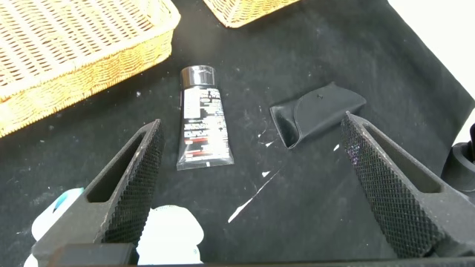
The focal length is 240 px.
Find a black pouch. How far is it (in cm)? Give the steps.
Pixel: (304, 116)
Edge pixels: (309, 92), (328, 128)
Size in pixels = √((328 - 309)² + (128 - 92)²) = 41 px
True size ≈ 6.5 cm
Distance = focal length · true size / size in pixels = 240 · 6.5 / 41 = 38.0 cm
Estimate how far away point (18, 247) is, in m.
0.22
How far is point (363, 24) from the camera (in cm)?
56.0
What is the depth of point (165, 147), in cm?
30.0
